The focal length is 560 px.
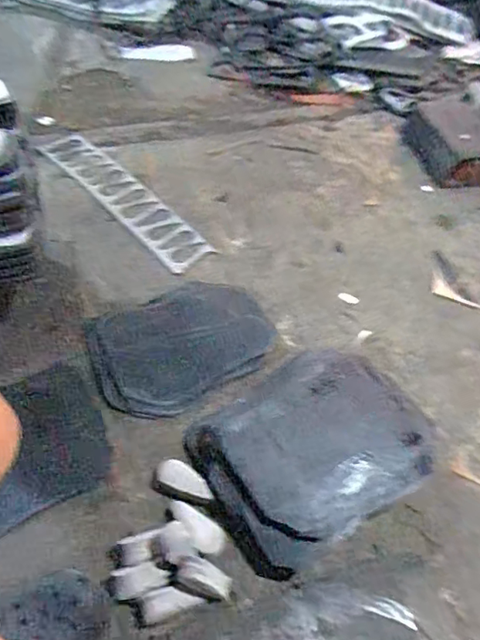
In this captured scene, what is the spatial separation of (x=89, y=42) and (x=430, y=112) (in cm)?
86.7

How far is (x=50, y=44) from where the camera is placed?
147.9cm

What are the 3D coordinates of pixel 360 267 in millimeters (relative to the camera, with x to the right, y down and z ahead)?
(216, -95, 1004)

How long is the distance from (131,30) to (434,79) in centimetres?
73.5

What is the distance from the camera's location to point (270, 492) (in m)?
0.685

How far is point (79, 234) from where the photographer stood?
0.932 m

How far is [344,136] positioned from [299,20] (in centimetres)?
37.7

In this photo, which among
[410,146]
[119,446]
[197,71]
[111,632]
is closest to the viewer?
[111,632]

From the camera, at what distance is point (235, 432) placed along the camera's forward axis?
0.739 meters

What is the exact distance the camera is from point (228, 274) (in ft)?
3.151

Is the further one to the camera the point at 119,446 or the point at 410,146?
the point at 410,146

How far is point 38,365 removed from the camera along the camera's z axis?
0.760 metres

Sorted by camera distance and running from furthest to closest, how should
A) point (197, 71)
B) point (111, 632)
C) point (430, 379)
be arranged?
1. point (197, 71)
2. point (430, 379)
3. point (111, 632)

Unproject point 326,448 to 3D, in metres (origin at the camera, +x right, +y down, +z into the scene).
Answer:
(0.110, 0.164, 0.708)

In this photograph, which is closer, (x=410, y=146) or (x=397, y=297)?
(x=397, y=297)

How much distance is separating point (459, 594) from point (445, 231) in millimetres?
673

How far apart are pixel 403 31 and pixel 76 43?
860mm

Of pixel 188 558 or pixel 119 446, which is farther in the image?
pixel 119 446

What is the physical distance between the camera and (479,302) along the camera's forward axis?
982 millimetres

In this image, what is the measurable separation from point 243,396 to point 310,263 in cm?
32.2

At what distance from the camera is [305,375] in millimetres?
792

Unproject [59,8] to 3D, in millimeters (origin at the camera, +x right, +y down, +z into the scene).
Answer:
(-450, -780, 1426)

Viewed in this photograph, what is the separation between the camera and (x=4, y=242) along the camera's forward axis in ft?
2.174
